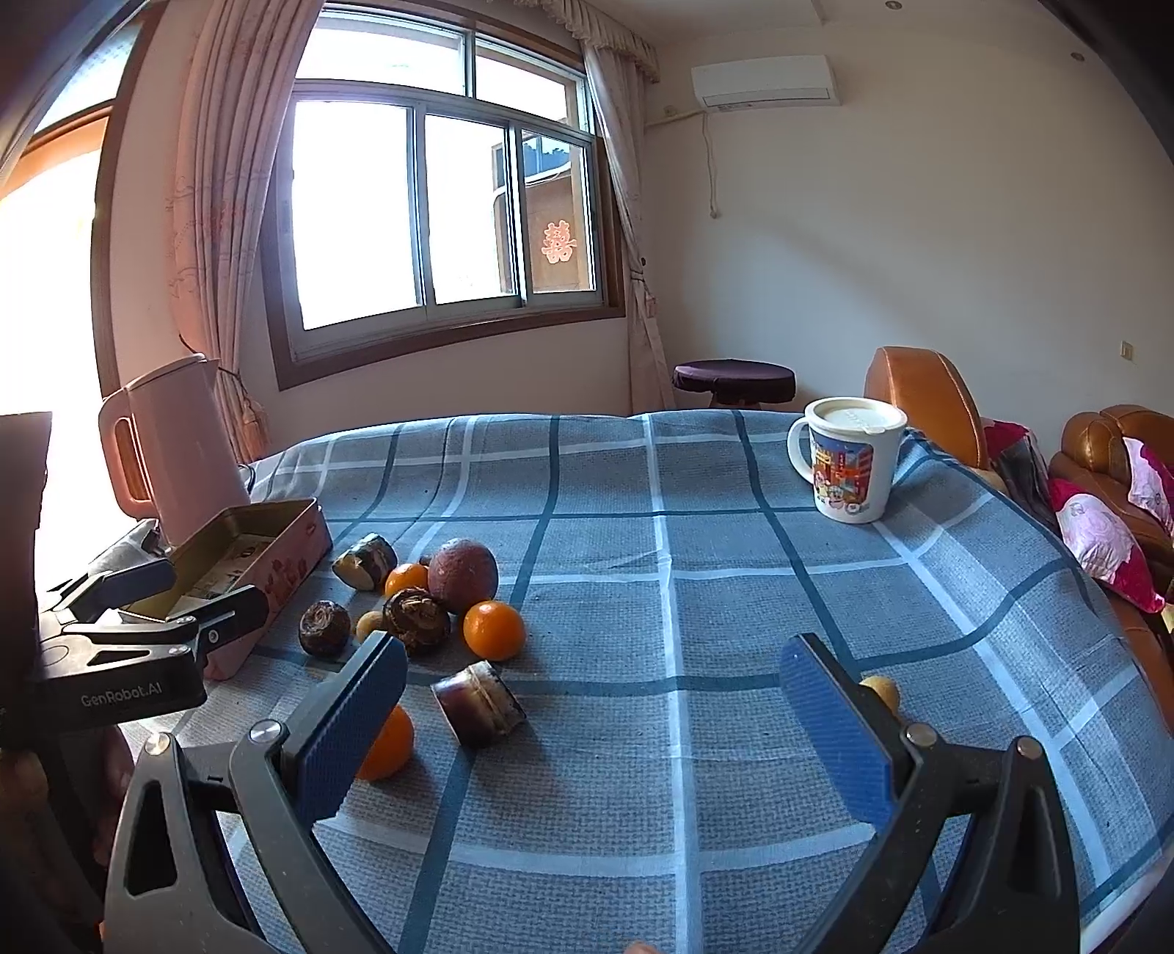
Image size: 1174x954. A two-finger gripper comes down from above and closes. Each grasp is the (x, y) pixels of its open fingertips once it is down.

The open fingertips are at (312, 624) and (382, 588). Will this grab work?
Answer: No

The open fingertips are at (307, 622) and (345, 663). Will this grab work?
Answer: Yes

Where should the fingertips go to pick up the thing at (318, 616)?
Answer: [[291, 658], [366, 620]]

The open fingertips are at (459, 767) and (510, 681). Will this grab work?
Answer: Yes

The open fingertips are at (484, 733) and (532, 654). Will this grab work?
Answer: No

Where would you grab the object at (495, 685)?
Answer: [[434, 745], [526, 696]]

